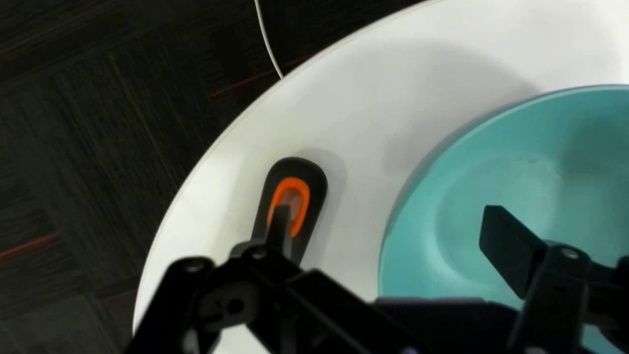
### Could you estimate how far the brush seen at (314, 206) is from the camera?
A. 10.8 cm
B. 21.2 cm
B. 21.2 cm

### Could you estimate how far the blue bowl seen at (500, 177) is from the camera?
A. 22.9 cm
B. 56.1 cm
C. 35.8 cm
A. 22.9 cm

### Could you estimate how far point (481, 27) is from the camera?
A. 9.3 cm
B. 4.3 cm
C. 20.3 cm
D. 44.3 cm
C. 20.3 cm

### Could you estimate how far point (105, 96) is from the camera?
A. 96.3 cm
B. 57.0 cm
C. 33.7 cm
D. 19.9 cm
A. 96.3 cm

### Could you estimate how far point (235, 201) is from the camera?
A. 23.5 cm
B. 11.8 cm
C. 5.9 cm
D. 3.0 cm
A. 23.5 cm

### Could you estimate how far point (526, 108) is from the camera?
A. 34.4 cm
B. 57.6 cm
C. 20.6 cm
C. 20.6 cm

